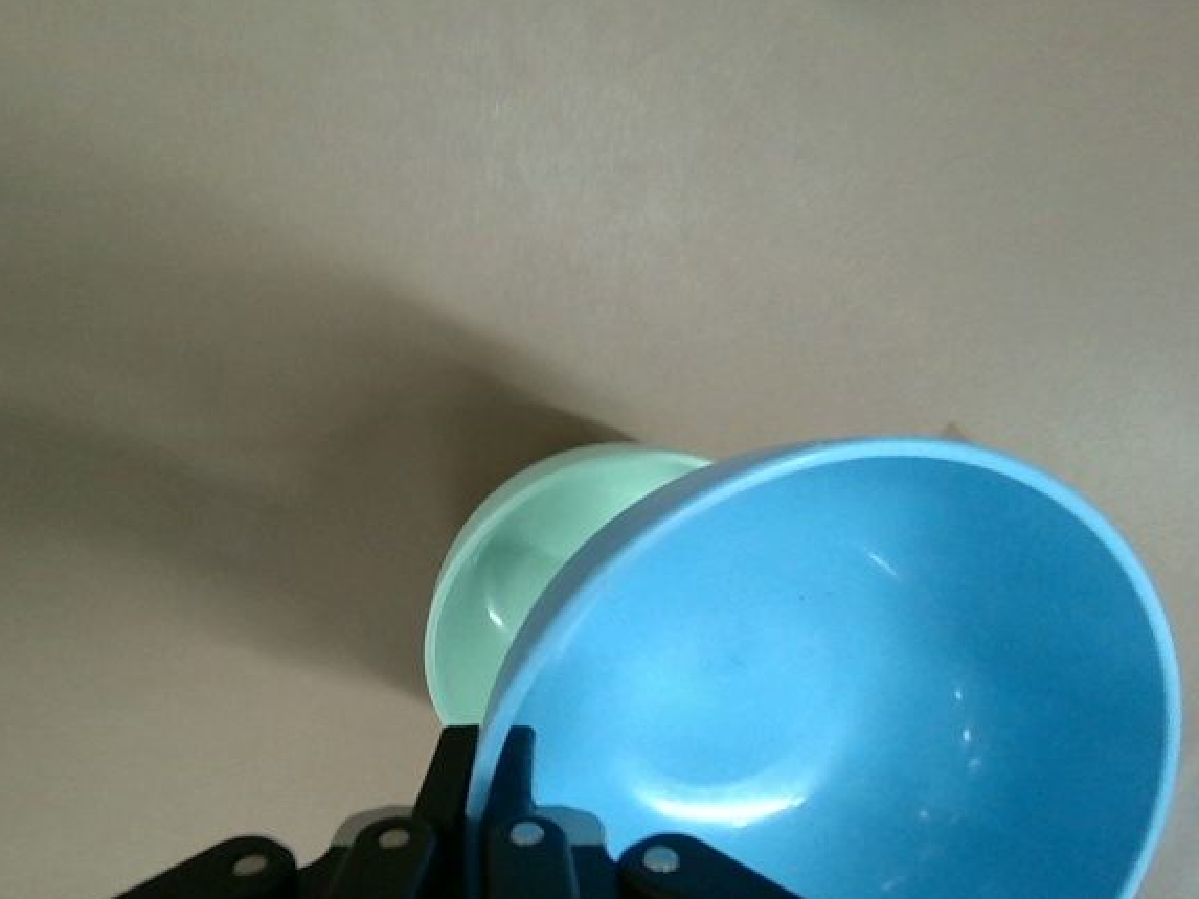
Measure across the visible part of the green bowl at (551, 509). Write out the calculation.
True size ≈ 10.2 cm
Edges: (427, 674), (629, 444)
Size in the image = √((629 - 427)² + (674 - 444)²) = 306 px
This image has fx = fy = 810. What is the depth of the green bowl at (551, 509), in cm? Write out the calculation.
Depth = focal length × true size / size in the image = 810 × 10.2 / 306 = 27.0 cm
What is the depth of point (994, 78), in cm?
29.7
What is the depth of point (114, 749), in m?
0.314
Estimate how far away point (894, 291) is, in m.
0.318
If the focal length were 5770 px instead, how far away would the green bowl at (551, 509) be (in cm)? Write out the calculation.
Depth = focal length × true size / size in the image = 5770 × 10.2 / 306 = 192.3 cm
